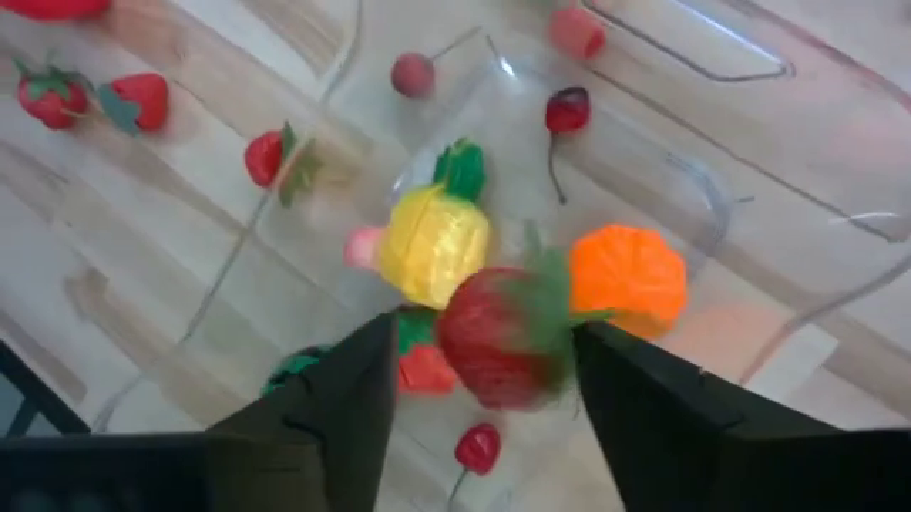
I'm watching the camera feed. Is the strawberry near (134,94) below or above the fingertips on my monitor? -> Above.
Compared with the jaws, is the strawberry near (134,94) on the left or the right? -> Left.
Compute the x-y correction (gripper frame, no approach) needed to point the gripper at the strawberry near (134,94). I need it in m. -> 0.199 m to the left / 0.050 m up.
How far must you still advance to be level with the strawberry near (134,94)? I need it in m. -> 0.189 m.
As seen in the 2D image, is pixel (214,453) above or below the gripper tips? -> Below.
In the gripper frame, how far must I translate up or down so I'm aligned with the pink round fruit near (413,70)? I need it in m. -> 0.061 m up.
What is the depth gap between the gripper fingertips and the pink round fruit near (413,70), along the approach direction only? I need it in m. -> 0.151 m.
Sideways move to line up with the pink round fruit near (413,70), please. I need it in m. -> 0.030 m to the left.
